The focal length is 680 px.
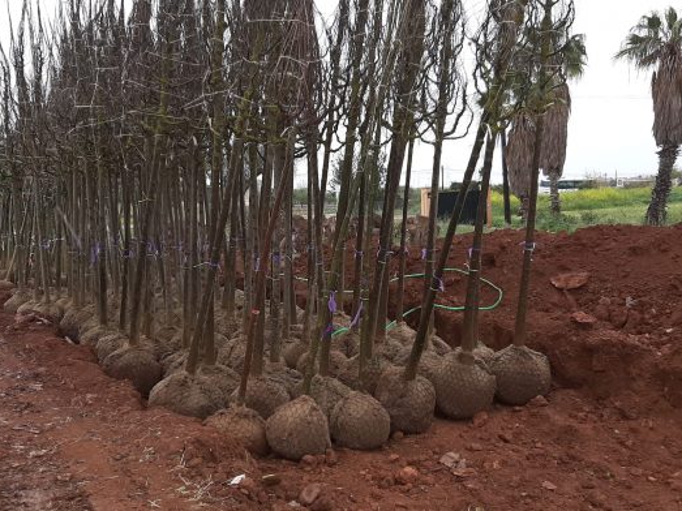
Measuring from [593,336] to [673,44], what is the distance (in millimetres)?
14819

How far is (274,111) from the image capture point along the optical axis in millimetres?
4451

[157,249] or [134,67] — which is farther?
[157,249]

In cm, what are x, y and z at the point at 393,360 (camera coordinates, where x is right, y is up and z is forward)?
(42, -86, 559)

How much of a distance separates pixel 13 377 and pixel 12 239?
8959mm

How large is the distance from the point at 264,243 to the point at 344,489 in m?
1.54

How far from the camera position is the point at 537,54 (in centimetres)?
523

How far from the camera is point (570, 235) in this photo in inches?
368

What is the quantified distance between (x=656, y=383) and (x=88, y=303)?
6.56 meters

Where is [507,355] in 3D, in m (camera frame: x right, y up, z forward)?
(1.32, -0.79, 5.45)

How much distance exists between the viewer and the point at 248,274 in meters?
5.42

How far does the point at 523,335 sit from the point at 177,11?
394 centimetres

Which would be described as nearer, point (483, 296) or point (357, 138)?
point (357, 138)

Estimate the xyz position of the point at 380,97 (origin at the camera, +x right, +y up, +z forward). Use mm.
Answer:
(251, 1020, 4419)

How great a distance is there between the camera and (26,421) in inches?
180

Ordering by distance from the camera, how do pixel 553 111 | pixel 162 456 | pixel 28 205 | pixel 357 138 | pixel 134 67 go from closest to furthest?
pixel 162 456 < pixel 357 138 < pixel 134 67 < pixel 28 205 < pixel 553 111

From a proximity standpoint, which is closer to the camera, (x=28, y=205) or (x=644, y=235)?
(x=644, y=235)

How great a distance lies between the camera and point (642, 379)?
17.8ft

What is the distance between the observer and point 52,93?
8.57 meters

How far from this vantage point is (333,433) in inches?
179

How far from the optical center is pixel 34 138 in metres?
9.11

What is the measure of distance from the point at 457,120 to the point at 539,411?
7.59 ft

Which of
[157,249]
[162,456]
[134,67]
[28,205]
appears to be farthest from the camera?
[28,205]
